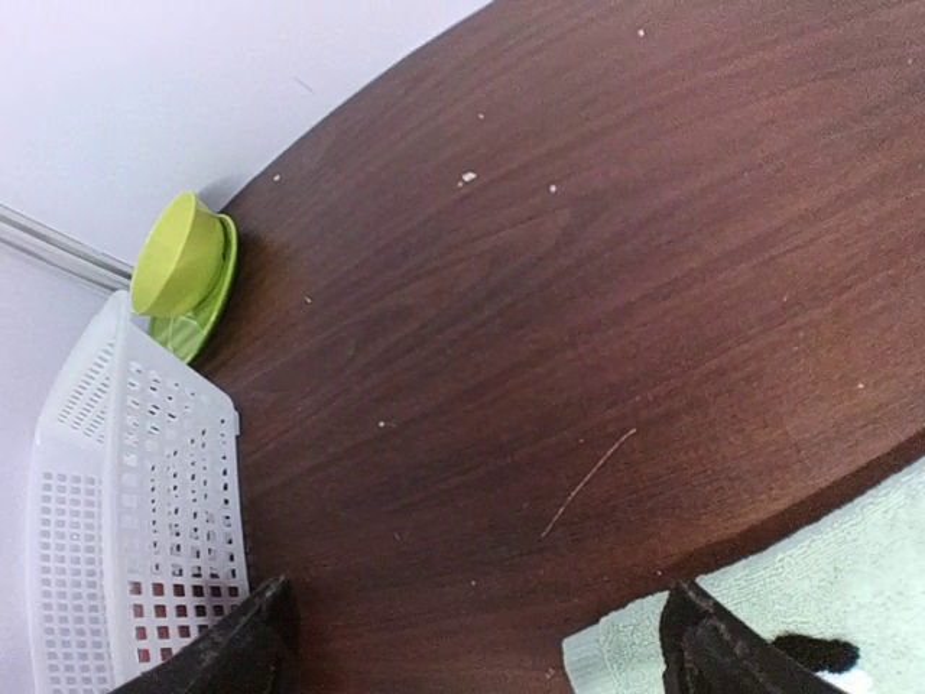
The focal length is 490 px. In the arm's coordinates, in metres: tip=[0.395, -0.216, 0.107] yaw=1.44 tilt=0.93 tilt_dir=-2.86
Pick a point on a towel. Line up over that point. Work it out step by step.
Towel: at (843, 579)
Spot straight below the gripper: (593, 585)
Offset right in the picture: about 0.092 m
Offset up in the picture: about -0.007 m
Picture right, in the arm's axes = (cos(yaw), sin(yaw)) = (cos(1.44), sin(1.44)) = (0.130, 0.991)
Picture up, in the arm's axes = (-sin(yaw), cos(yaw)) = (-0.991, 0.130)
Move = offset right * picture right + offset up * picture up = 0.092 * (0.130, 0.991) + (-0.007) * (-0.991, 0.130) = (0.019, 0.090) m
New position = tip + move = (0.395, -0.216) + (0.019, 0.090) = (0.414, -0.126) m
Distance to move = sqrt(0.019^2 + 0.090^2) = 0.092 m
Lined up before the move (within 0.02 m)? 0.092 >= 0.02, so no
